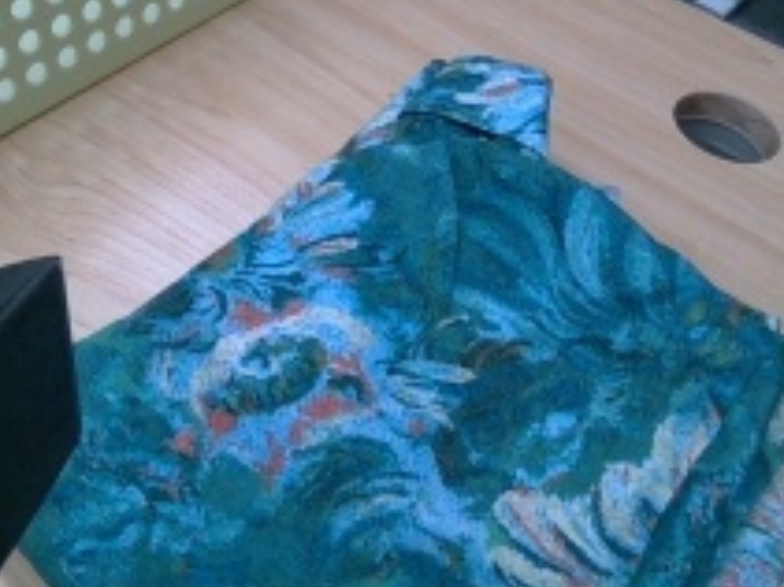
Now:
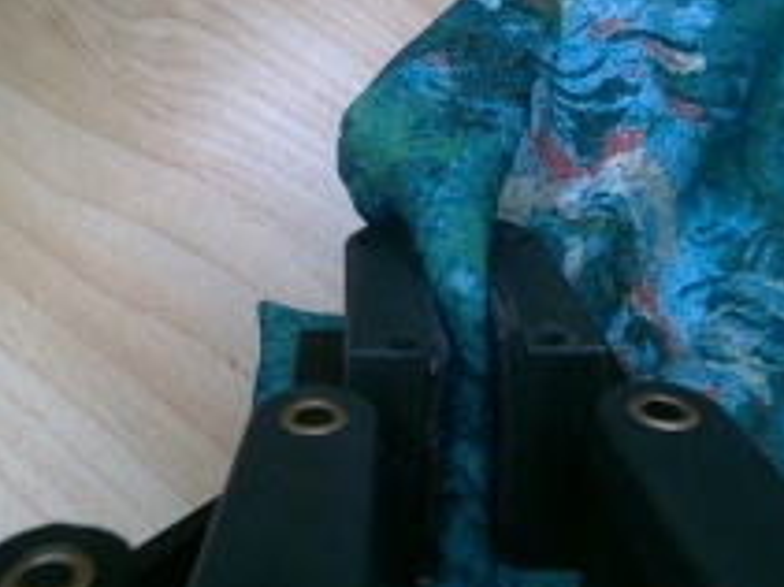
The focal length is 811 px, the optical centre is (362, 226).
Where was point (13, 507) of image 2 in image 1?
out of view
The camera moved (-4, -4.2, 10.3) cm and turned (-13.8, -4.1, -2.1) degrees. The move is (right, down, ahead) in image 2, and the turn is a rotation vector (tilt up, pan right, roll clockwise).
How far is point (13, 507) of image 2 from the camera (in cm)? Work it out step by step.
Match in image 1: out of view, so can't triangulate
Depth by eye ≈ 14.9 cm
